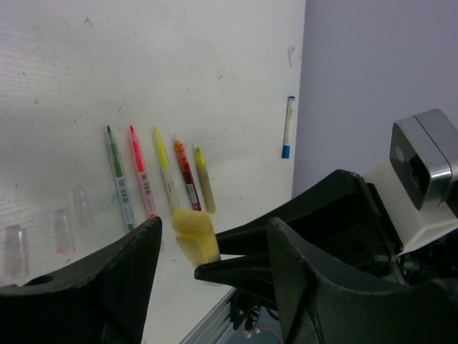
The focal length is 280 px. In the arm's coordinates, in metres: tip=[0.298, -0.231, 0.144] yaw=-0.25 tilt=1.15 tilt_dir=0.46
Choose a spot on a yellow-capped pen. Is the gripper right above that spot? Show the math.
Yellow-capped pen: pixel (201, 164)
Going straight down, the gripper lands at: (69, 187)
Offset right in the picture ≈ 0.169 m
Offset up in the picture ≈ -0.006 m (as if seen from straight overhead; perspective puts the point's pixel above the landing spot)
Picture right, in the arm's axes = (cos(yaw), sin(yaw)) = (cos(-0.25), sin(-0.25)) = (0.969, -0.247)
Picture up, in the arm's axes = (-sin(yaw), cos(yaw)) = (0.247, 0.969)
Move = offset right * picture right + offset up * picture up = 0.169 * (0.969, -0.247) + (-0.006) * (0.247, 0.969) = (0.162, -0.048) m
Goal = tip + move = (0.298, -0.231) + (0.162, -0.048) = (0.460, -0.279) m
Length of the move = sqrt(0.162^2 + (-0.048)^2) = 0.169 m
Lined up (within 0.02 m)? 0.169 >= 0.02, so no
